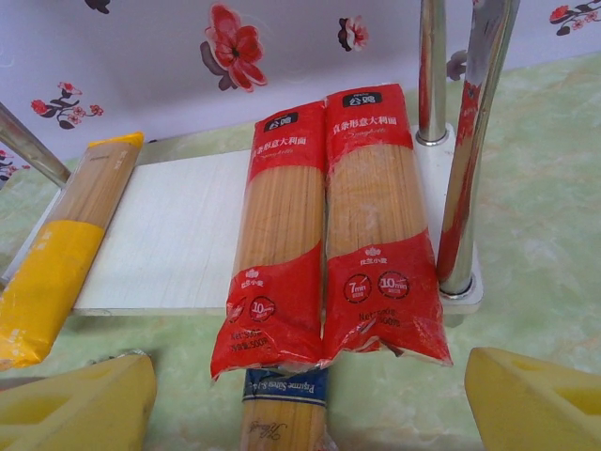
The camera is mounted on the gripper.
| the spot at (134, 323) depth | 40.7 cm |
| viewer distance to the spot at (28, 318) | 32.7 cm |
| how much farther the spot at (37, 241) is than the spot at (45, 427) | 32.2 cm |
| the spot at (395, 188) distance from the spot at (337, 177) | 5.5 cm |
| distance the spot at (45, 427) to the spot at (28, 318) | 34.2 cm |
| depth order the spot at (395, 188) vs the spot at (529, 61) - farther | The spot at (529, 61) |
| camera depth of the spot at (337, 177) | 32.5 cm |
